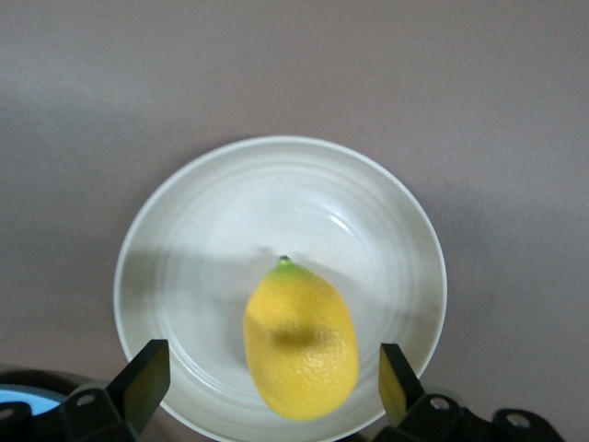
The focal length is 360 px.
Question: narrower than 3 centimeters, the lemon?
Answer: No

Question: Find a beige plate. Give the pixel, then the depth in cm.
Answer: x=231, y=212, 21.5 centimeters

